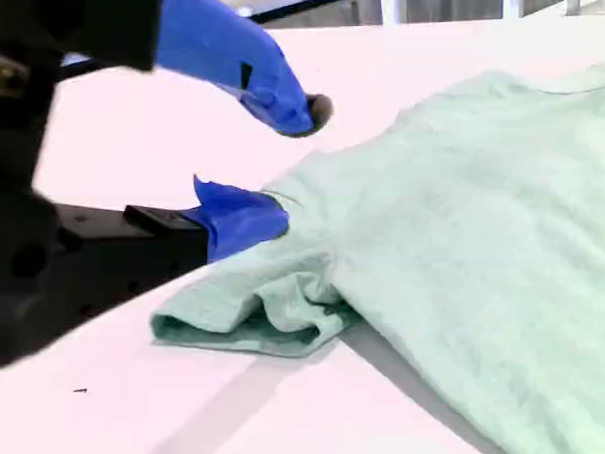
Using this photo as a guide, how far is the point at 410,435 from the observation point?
0.376 feet

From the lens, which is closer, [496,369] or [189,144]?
[496,369]

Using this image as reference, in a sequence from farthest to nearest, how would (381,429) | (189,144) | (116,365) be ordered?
(189,144) → (116,365) → (381,429)

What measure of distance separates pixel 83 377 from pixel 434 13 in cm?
177.1

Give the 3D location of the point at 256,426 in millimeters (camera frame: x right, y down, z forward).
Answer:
(-13, 63, 128)

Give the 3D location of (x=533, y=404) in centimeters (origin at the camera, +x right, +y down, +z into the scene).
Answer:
(6.1, 5.2, 11.4)

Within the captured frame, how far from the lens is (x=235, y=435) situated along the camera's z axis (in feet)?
0.416

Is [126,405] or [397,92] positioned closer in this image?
[126,405]

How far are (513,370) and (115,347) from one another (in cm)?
14.0

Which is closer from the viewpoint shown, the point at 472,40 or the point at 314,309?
the point at 314,309

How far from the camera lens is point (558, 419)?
0.109 m

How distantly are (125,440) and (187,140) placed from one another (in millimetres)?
296

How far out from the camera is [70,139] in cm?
46.1

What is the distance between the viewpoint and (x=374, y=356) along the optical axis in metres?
0.140

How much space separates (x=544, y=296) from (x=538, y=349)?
2.2 centimetres

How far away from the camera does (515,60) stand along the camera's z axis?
407 millimetres

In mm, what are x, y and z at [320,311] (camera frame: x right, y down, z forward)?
(6, 33, 154)

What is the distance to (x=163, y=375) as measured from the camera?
0.154 meters

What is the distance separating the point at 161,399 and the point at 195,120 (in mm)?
354

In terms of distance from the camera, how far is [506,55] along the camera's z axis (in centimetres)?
42.5

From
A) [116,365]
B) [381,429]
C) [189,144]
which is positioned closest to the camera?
[381,429]

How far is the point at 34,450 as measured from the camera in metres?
0.139
